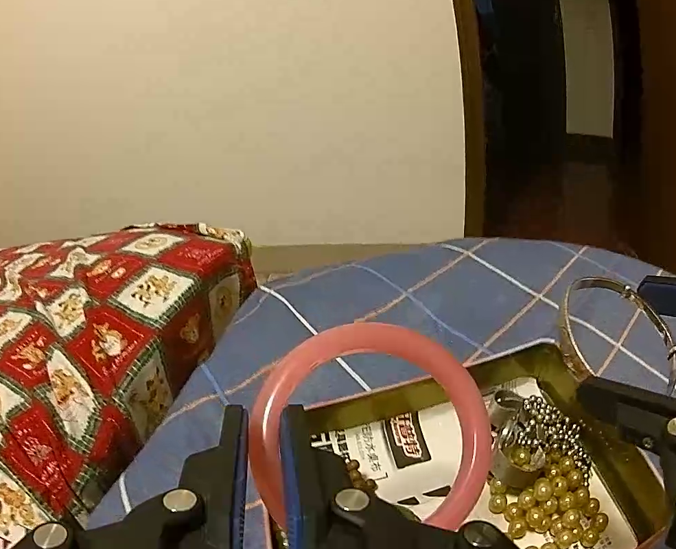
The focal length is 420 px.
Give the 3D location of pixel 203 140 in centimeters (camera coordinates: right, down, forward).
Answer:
(-44.8, -47.1, 135.5)

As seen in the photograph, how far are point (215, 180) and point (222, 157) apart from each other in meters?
0.094

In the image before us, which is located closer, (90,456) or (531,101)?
(90,456)

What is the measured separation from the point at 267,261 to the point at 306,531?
1.562m

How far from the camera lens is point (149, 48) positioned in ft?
3.853

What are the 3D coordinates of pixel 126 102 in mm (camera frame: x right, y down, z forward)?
(-725, -638, 1287)

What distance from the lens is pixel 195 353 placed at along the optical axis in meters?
0.439

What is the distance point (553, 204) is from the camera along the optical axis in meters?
2.102

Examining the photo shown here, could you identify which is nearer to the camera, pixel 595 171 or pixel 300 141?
pixel 300 141

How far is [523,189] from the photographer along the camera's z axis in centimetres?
226.4

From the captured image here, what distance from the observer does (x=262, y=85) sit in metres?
1.238

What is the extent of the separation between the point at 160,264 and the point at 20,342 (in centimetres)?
19.9

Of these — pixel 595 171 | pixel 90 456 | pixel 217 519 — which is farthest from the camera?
pixel 595 171

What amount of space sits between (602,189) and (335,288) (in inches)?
104.08

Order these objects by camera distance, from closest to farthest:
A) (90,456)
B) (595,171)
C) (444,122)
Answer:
(90,456) < (444,122) < (595,171)

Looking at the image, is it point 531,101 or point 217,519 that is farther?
point 531,101

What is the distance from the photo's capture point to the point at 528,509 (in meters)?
0.186

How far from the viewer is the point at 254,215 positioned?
1503 mm

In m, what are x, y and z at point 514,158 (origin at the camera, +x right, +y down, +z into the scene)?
(1.278, -0.824, 2.753)

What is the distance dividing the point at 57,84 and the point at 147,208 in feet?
2.117

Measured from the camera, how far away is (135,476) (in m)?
0.225

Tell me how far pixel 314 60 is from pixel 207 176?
568mm

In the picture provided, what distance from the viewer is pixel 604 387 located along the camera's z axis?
128 mm
